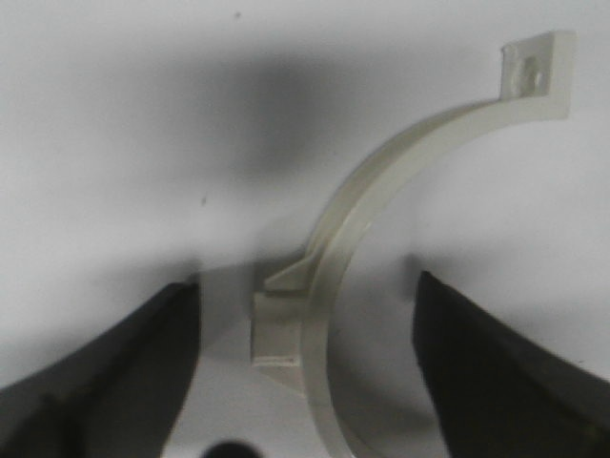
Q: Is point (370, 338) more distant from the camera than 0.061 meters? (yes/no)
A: yes
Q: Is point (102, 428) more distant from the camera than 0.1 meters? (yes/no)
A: no
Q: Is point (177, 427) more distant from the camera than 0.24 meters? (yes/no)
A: no
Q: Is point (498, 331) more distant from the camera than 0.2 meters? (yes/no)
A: no
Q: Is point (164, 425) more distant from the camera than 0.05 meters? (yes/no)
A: yes
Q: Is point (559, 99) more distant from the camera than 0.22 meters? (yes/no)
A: no
